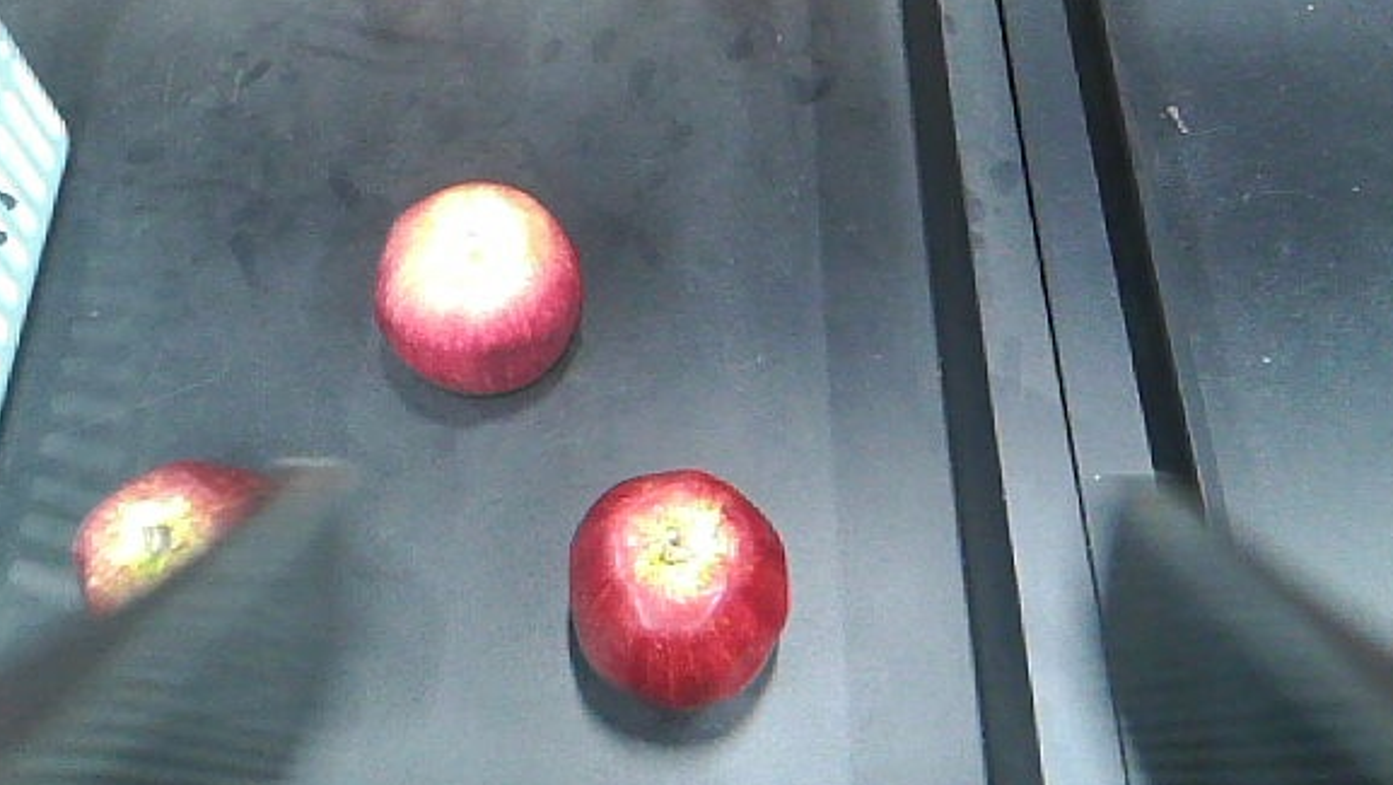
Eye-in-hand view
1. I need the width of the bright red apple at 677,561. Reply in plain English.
The width across the bright red apple at 677,561 works out to 7.1 centimetres.
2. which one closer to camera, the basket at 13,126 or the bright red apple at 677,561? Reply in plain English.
In the depth comparison of the basket at 13,126 and the bright red apple at 677,561, the closer one is the bright red apple.
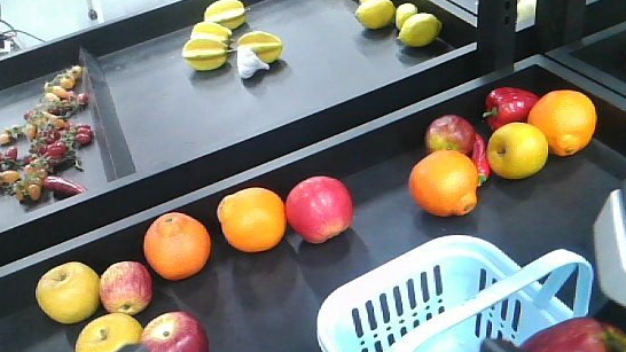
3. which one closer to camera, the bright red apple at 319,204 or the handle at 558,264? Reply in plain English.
In the depth comparison of the bright red apple at 319,204 and the handle at 558,264, the closer one is the handle.
